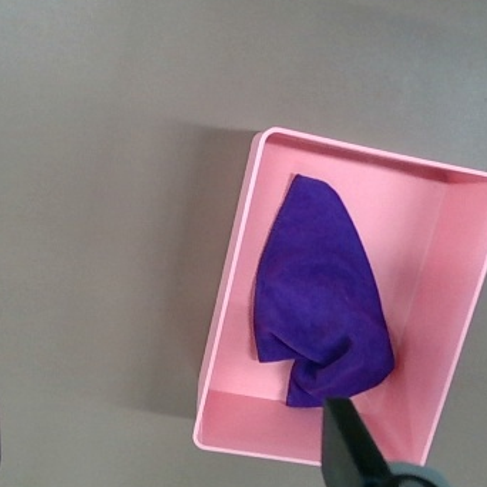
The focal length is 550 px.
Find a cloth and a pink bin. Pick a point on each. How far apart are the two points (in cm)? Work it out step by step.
Cloth: at (318, 309), depth ~ 58.7 cm
Pink bin: at (429, 217), depth ~ 60.8 cm
Gap in the image plane ~ 16.1 cm
Depth gap = 60.8 - 58.7 = 2.1 cm
Straight-line distance = sqrt(gap in the image plane**2 + depth gap**2) = sqrt(16.1**2 + 2.1**2) = 16.2 cm
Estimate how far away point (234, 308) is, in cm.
61.9
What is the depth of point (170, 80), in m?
0.56
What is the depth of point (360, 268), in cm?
59.5
